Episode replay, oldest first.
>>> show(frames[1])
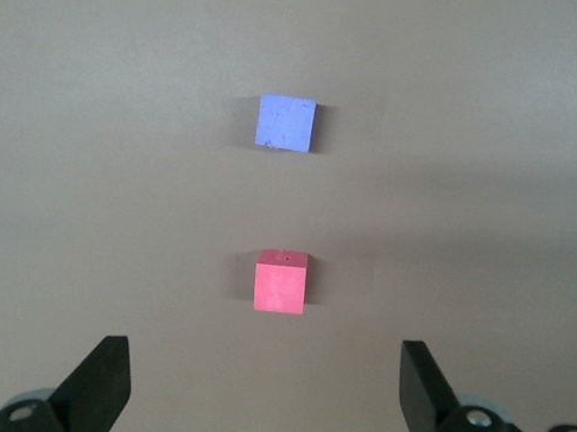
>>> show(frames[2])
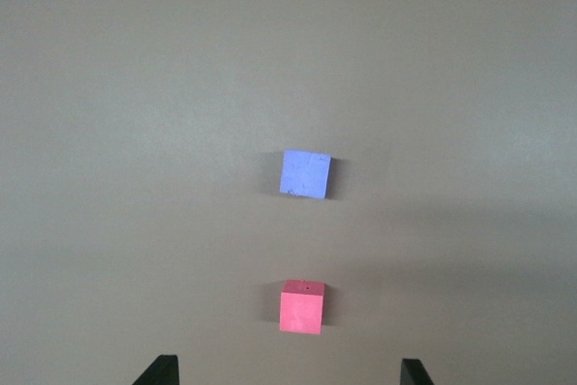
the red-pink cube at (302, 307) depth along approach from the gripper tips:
36.9 cm
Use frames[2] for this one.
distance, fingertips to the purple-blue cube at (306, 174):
36.8 cm
